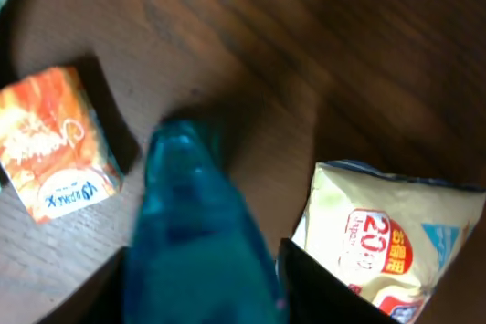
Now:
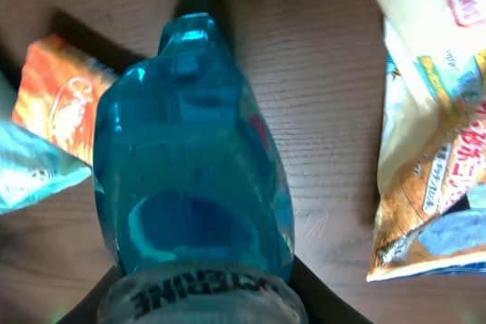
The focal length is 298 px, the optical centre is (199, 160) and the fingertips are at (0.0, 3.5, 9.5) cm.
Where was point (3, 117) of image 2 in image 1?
out of view
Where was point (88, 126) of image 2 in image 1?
[50, 161]
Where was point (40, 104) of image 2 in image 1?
[20, 116]
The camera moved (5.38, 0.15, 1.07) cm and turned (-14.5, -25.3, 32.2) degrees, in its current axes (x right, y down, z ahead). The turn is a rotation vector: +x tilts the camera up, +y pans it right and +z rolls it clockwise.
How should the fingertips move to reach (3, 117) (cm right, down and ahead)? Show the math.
Match in image 1: out of view, so can't triangulate
Estimated depth ≈ 16.5 cm
Right of the camera = (x - centre x) · depth / focal length = (3 - 199) · 16.5 / 298 = -10.9 cm
Down from the camera = (y - centre y) · depth / focal length = (117 - 160) · 16.5 / 298 = -2.4 cm
From the fingertips = (right, down, depth) - fingertips = (-10.9, -2.4, 16.5) - (0.0, 3.5, 9.5) = (-10.9, -5.9, 7.0) cm
Between the fingers? no
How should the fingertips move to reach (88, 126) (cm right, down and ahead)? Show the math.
Match in image 1: (50, 161)
Lens distortion: small
With the camera's turn undone = (50, 161) rotated by (14.5, 25.3, -32.2) degrees = (187, 129)
Parallax in x = 187 - 88 = 99 px
Pixels from centre = 187 - 199 = -12 px
Depth = (focal length · move right - pixels from centre · move ahead) / parallax = (298 · 5.38 - (-12) · 1.07) / 99 = (1603.24 - (-12.84)) / 99 = 1616.08 / 99 = 16.3 cm
Right of the camera = (x - centre x) · depth / focal length = (88 - 199) · 16.3 / 298 = -6.1 cm
Down from the camera = (y - centre y) · depth / focal length = (126 - 160) · 16.3 / 298 = -1.9 cm
From the fingertips = (right, down, depth) - fingertips = (-6.1, -1.9, 16.3) - (0.0, 3.5, 9.5) = (-6.1, -5.4, 6.8) cm
Between the fingers? no
